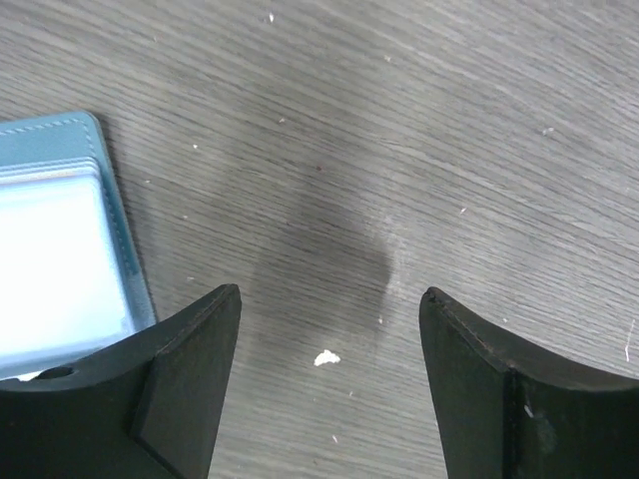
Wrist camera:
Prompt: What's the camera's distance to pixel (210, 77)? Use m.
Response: Pixel (210, 77) has a depth from the camera of 0.154 m.

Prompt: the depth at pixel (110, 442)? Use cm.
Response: The camera is separated from pixel (110, 442) by 6.6 cm.

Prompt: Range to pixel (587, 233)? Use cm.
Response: The depth of pixel (587, 233) is 18.3 cm.

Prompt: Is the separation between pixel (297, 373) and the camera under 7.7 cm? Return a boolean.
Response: False

